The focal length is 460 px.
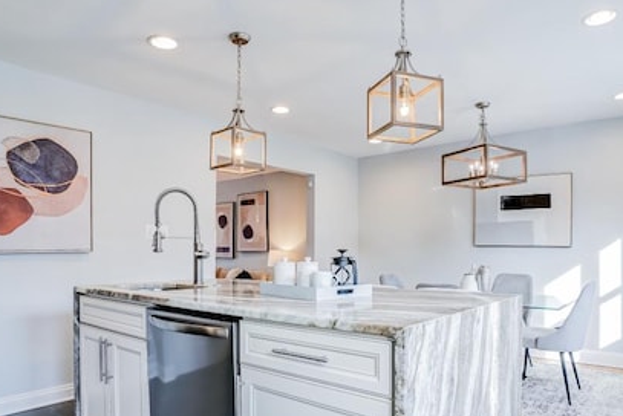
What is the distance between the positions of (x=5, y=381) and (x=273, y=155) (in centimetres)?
327

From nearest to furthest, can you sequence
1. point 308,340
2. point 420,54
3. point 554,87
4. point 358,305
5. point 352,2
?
1. point 308,340
2. point 358,305
3. point 352,2
4. point 420,54
5. point 554,87

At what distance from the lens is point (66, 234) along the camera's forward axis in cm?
349

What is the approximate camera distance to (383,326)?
48.2 inches

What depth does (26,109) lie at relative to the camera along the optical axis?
3.46m

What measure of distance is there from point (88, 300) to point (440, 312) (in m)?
1.94

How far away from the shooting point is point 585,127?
4.72 meters

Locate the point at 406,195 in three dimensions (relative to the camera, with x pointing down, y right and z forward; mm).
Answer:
(-152, 1235, 6034)

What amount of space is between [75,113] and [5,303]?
150 cm

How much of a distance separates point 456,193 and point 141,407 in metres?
4.45

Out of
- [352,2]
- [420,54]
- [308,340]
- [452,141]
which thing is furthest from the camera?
[452,141]

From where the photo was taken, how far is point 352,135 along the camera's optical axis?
5354mm

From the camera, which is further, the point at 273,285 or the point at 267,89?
the point at 267,89

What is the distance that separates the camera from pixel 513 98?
4.03 meters

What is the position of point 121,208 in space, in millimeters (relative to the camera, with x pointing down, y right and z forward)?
(19, -1558, 3877)

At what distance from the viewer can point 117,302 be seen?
7.41 ft

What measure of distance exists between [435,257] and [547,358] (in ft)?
5.44

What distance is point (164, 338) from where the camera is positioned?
1.96 m

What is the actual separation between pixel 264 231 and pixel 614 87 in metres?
4.95

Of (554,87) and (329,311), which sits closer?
(329,311)

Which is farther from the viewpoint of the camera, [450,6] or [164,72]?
[164,72]

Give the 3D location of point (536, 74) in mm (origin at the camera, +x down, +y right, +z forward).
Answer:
(-972, 1658, 3485)

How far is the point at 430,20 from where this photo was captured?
8.85 ft
